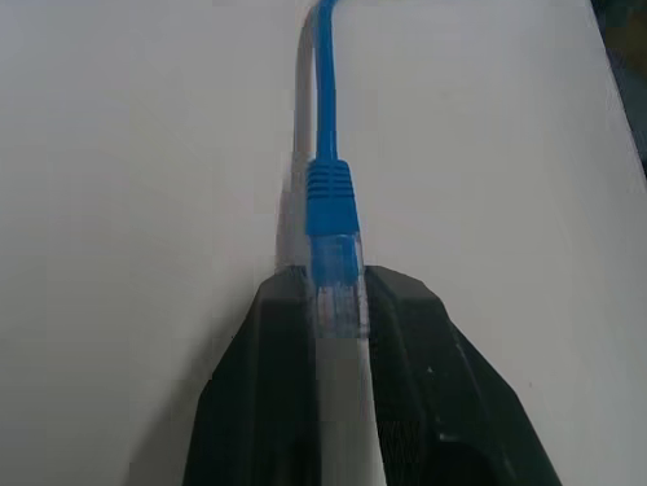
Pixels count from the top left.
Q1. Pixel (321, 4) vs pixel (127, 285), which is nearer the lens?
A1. Pixel (127, 285).

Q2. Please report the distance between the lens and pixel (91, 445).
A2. 87 millimeters.

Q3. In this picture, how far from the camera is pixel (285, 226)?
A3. 122 millimeters.

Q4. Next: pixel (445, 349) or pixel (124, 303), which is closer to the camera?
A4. Pixel (445, 349).

